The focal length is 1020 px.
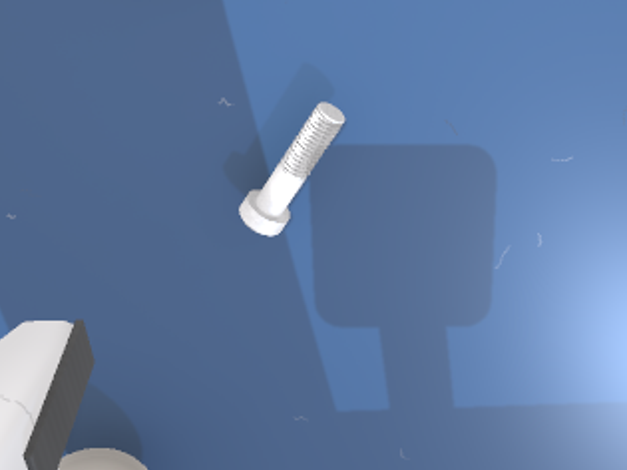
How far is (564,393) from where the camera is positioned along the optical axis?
12.07 inches

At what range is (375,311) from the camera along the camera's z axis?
29.1cm

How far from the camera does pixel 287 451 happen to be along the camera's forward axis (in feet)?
1.06

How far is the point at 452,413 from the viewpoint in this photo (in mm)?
313

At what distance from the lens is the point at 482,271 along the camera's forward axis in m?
0.28

